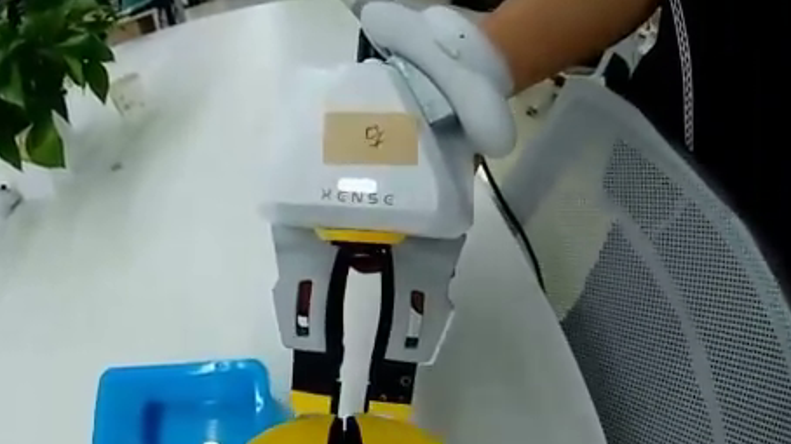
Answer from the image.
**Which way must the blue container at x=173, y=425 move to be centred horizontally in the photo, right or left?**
Right.

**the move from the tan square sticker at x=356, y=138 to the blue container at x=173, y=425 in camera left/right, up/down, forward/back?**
Left by 12.7 cm, then down by 15.8 cm, then forward by 13.2 cm.

